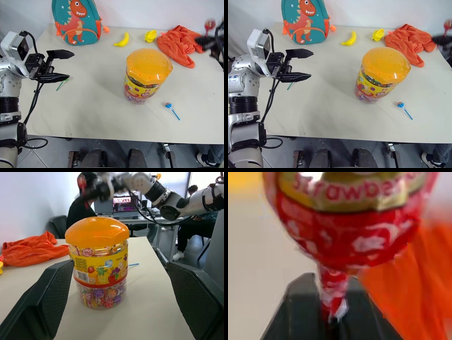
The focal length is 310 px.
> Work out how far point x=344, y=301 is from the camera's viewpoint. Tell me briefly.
72 mm.
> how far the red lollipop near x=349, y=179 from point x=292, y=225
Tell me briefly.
Roughly 15 mm.
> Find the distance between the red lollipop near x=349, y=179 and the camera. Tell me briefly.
58 mm.
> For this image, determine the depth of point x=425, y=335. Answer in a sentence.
It's about 395 mm away.
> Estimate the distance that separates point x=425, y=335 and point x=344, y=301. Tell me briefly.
Around 351 mm, point to point.
